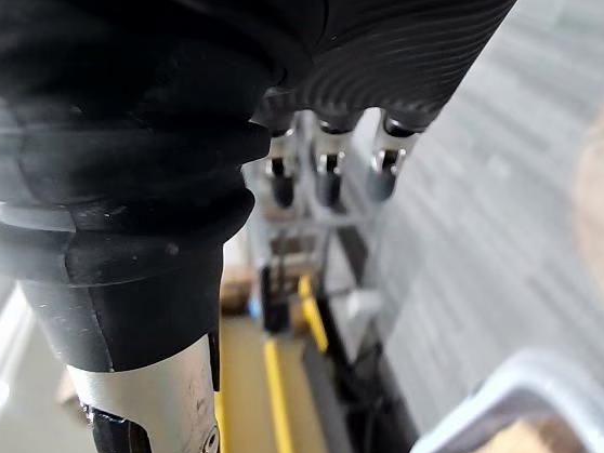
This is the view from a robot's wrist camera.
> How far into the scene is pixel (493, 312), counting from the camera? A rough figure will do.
98 centimeters
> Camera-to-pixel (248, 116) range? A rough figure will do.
7 centimeters
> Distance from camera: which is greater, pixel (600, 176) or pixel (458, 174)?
pixel (458, 174)
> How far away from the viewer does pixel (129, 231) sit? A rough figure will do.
6 centimeters
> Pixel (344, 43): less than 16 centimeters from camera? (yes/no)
yes
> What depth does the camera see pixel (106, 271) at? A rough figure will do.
6 centimeters
